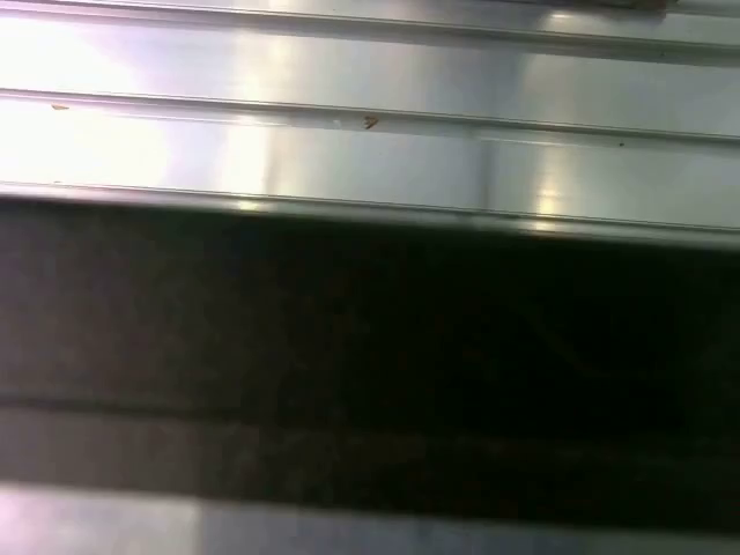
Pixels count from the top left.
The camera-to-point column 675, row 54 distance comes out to 20 centimeters.
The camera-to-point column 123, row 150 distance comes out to 20 centimeters.
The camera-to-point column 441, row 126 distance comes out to 21 centimeters.
